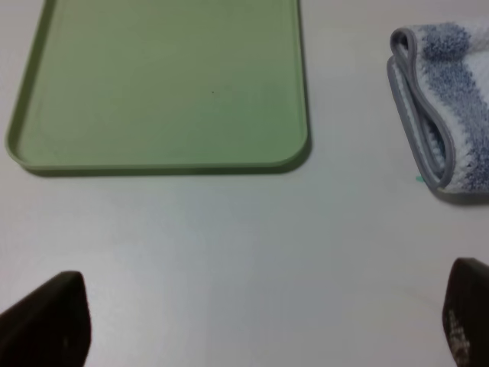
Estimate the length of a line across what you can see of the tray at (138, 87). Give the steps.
Physical size ≈ 26.5 cm
Edge pixels: (21, 87), (303, 87)
Size in pixels = 303 - 21 = 282 px
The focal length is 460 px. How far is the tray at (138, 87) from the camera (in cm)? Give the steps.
Distance = focal length · physical size / size in pixels = 460 · 26.5 / 282 = 43.2 cm
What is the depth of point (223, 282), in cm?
35.7
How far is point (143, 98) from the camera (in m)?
0.44
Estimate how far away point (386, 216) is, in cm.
38.1
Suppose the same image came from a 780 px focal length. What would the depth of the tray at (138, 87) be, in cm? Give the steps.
Distance = focal length · physical size / size in pixels = 780 · 26.5 / 282 = 73.3 cm
